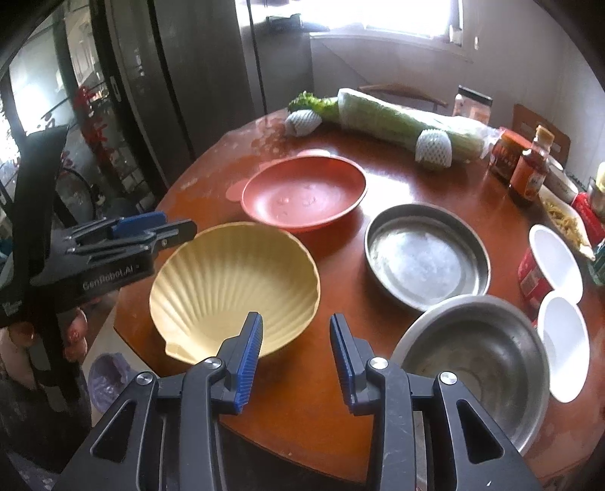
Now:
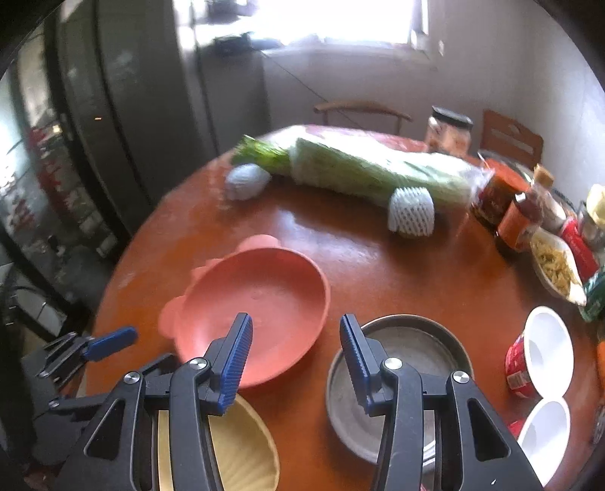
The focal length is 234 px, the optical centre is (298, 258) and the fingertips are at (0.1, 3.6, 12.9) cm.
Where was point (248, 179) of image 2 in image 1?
[304, 119]
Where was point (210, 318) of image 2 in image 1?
[270, 195]
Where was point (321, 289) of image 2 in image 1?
[362, 183]
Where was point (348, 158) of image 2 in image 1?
[385, 108]
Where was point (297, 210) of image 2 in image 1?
[342, 145]
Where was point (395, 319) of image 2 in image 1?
[420, 208]
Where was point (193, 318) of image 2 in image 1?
[255, 193]
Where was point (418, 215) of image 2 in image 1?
[438, 148]
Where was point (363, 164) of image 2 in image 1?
[397, 113]
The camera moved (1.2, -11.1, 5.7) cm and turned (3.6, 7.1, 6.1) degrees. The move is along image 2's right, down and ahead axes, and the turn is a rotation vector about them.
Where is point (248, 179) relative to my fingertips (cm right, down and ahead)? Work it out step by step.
Same point in image 1: (304, 119)
Lens distortion: too large to triangulate
Depth ≈ 33.0 cm
Right of the camera ≈ -7.4 cm
Down from the camera ≈ -11.7 cm
Offset = (right, down, depth) − fingertips = (-7.4, -11.7, 33.0) − (0.1, 3.6, 12.9) = (-7.5, -15.3, 20.1) cm
Between the fingers? no
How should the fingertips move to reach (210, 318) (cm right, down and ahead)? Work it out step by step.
Same point in image 1: (270, 195)
Lens distortion: small
With the camera's turn undone = (270, 195) rotated by (-3.6, -7.1, -6.1) degrees = (235, 214)
Disparity in y = 214 − 318 = -104 px
Pixels from centre = 214 − 258 = -44 px
Depth = (focal length × move down − pixels from centre × move ahead) / disparity = (234 × (-11.1) − (-44) × 5.7) / (-104) = (-2597.4 − (-250.8)) / (-104) = -2346.6 / (-104) = 22.6 cm
Right of the camera ≈ -9.1 cm
Down from the camera ≈ 6.2 cm
Offset = (right, down, depth) − fingertips = (-9.1, 6.2, 22.6) − (0.1, 3.6, 12.9) = (-9.2, 2.6, 9.7) cm
Between the fingers? no
